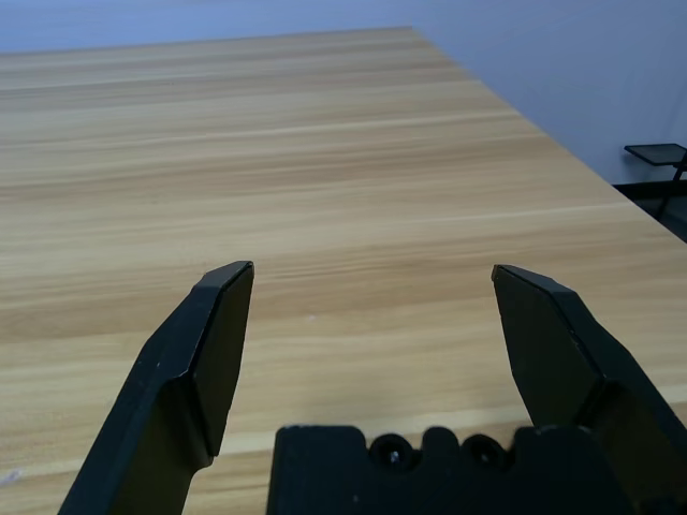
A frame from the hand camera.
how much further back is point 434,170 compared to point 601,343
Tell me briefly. Roughly 11.4 inches farther from the camera.
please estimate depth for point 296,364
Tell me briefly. The depth is 8.8 inches.
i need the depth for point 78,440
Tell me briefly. 7.9 inches, roughly.
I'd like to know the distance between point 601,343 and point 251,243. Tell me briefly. Looks like 10.2 inches.
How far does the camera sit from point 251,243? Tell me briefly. Point 251,243 sits about 12.3 inches away.
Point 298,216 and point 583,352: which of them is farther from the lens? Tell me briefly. My answer is point 298,216.
